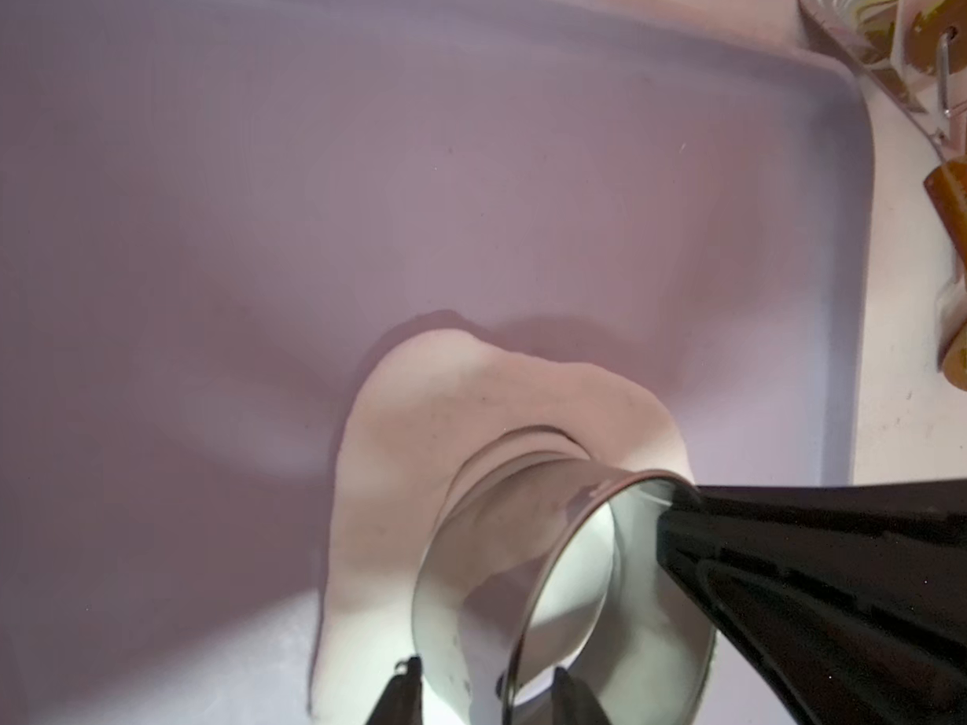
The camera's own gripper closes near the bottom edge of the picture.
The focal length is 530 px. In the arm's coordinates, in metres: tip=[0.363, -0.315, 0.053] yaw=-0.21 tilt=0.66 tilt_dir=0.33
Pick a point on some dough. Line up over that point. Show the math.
Dough: at (462, 410)
Where the gripper would land: (412, 631)
Error right in the image ≈ 0.017 m
Error up in the image ≈ 0.046 m
Image right, in the arm's axes = (cos(yaw), sin(yaw)) = (cos(-0.21), sin(-0.21)) = (0.978, -0.208)
Image up, in the arm's axes = (-sin(yaw), cos(yaw)) = (0.208, 0.978)
Move = error right × image right + error up × image up = 0.017 × (0.978, -0.208) + 0.046 × (0.208, 0.978) = (0.026, 0.041) m
Goal = tip + move = (0.363, -0.315) + (0.026, 0.041) = (0.389, -0.274) m
Length of the move = √(0.026² + 0.041²) = 0.049 m
Already lined up (within 0.02 m)? 0.049 ≥ 0.02, so no
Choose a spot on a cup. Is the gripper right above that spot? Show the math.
Cup: at (462, 582)
Where the gripper would land: (412, 631)
Error right in the image ≈ 0.009 m
Error up in the image ≈ 0.012 m
Image right, in the arm's axes = (cos(yaw), sin(yaw)) = (cos(-0.21), sin(-0.21)) = (0.978, -0.208)
Image up, in the arm's axes = (-sin(yaw), cos(yaw)) = (0.208, 0.978)
Move = error right × image right + error up × image up = 0.009 × (0.978, -0.208) + 0.012 × (0.208, 0.978) = (0.011, 0.010) m
Goal = tip + move = (0.363, -0.315) + (0.011, 0.010) = (0.374, -0.305) m
Length of the move = √(0.011² + 0.010²) = 0.015 m
Lined up (within 0.02 m)? 0.015 < 0.02, so yes
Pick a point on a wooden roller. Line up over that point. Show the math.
Wooden roller: at (951, 17)
Where the gripper would land: (412, 631)
Error right in the image ≈ 0.229 m
Error up in the image ≈ 0.174 m
Image right, in the arm's axes = (cos(yaw), sin(yaw)) = (cos(-0.21), sin(-0.21)) = (0.978, -0.208)
Image up, in the arm's axes = (-sin(yaw), cos(yaw)) = (0.208, 0.978)
Move = error right × image right + error up × image up = 0.229 × (0.978, -0.208) + 0.174 × (0.208, 0.978) = (0.260, 0.123) m
Goal = tip + move = (0.363, -0.315) + (0.260, 0.123) = (0.623, -0.192) m
Length of the move = √(0.260² + 0.123²) = 0.288 m
Already lined up (within 0.02 m)? 0.288 ≥ 0.02, so no
